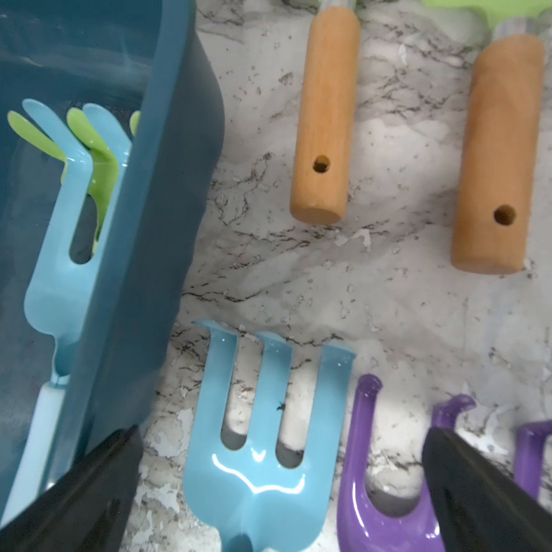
To be level with the light blue hand rake near x=59, y=268, the gripper must still advance 56 mm.
Taken left-right from the claw, the light blue hand rake near x=59, y=268 is located 92 mm left.
